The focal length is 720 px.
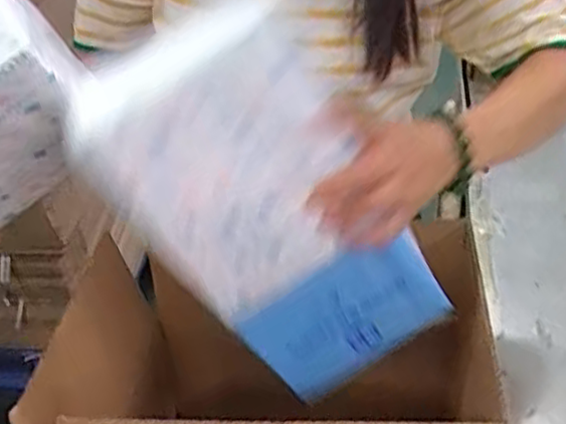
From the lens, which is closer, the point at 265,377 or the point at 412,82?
the point at 412,82

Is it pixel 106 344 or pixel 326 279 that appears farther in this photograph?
pixel 106 344

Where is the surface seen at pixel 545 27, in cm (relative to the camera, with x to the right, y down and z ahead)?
(23.6, -16.6, 65.4)

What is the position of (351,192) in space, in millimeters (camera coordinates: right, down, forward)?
(49, -14, 524)

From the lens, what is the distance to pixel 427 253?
747 millimetres

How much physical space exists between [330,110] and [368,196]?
7.6cm

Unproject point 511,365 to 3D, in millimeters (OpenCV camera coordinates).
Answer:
(229, 154, 737)

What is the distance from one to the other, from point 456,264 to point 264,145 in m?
0.353

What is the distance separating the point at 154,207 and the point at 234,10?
14.6 centimetres

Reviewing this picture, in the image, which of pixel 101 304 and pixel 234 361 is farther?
pixel 234 361

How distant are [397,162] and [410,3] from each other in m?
0.223

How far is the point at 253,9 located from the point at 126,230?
325 mm

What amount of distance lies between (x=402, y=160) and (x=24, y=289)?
4.085ft

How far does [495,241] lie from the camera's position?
87.4 centimetres

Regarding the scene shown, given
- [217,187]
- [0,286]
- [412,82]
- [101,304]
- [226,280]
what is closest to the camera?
[217,187]

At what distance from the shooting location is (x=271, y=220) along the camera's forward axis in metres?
0.530

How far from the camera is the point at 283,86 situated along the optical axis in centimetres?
47.5

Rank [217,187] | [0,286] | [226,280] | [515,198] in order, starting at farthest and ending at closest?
[0,286], [515,198], [226,280], [217,187]

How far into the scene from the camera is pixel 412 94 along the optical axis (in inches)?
28.91

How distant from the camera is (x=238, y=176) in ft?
1.644

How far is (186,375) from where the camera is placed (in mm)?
958

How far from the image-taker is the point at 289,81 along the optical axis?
18.77 inches

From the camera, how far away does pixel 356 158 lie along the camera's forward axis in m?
0.512
